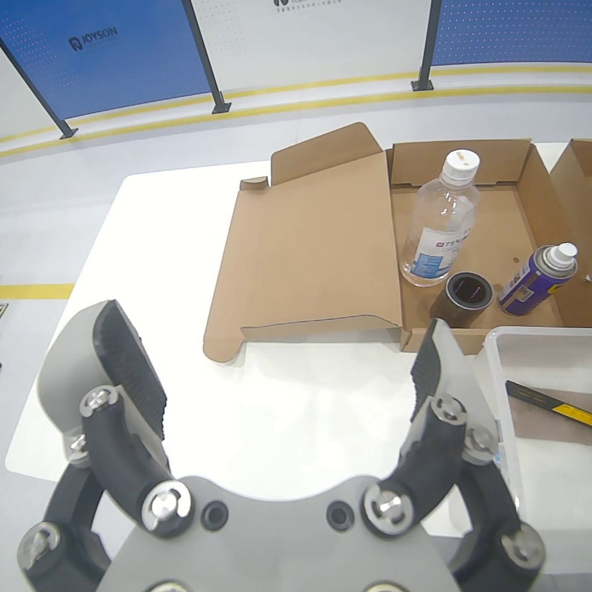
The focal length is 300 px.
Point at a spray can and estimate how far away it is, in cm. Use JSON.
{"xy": [536, 277], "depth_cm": 31.3}
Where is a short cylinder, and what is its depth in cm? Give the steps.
Position in the image: (464, 298)
Edges: (443, 290), (481, 313)
Apparent size = sqrt((481 - 443)^2 + (313 - 290)^2) = 44 px
Real size ≈ 4.7 cm
Depth = focal length * real size / apparent size = 300 * 4.7 / 44 = 32.0 cm
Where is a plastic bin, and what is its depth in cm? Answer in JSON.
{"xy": [572, 331], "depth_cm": 27.0}
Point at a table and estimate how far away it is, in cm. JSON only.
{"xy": [283, 387], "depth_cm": 38.8}
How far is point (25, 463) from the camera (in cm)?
40.2
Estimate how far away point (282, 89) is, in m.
2.196
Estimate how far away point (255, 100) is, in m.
2.264
